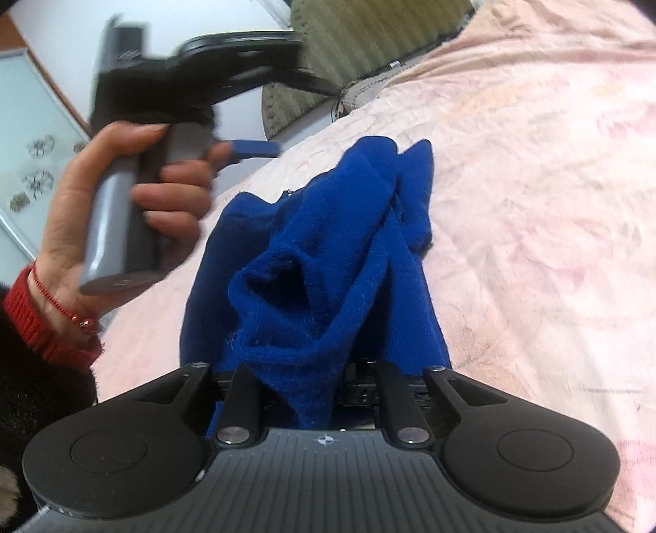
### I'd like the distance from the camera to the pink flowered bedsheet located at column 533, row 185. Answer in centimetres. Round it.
Somewhere near 15 cm.

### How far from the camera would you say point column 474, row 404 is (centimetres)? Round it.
Estimated at 7 cm.

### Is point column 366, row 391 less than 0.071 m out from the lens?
no

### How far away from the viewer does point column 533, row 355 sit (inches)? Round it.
The depth is 4 in.

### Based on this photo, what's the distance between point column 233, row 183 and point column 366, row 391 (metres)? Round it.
Looks like 1.55 m.

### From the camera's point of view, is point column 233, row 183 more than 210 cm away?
no

